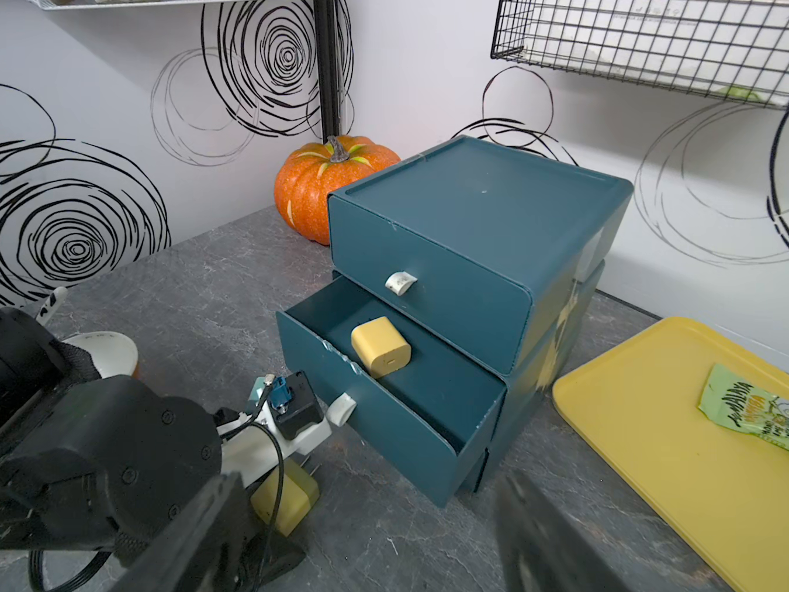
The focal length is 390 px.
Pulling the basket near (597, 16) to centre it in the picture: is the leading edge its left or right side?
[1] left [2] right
[1] left

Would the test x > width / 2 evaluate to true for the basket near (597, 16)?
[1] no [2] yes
[2] yes

